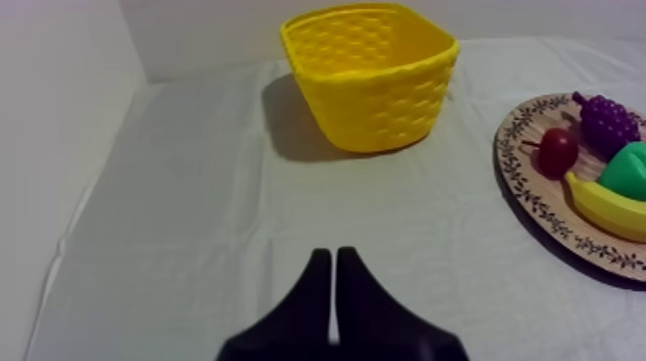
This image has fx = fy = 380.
Q: How far back from the lens is the surface at [403, 269]? [cm]
A: 32.2 cm
Q: How far back from the lens is the surface at [443, 296]? [cm]
A: 29.4 cm
Q: How far back from the lens is the surface at [272, 285]? [cm]
A: 32.5 cm
Q: How far back from the lens is the surface at [451, 244]? [cm]
A: 33.3 cm
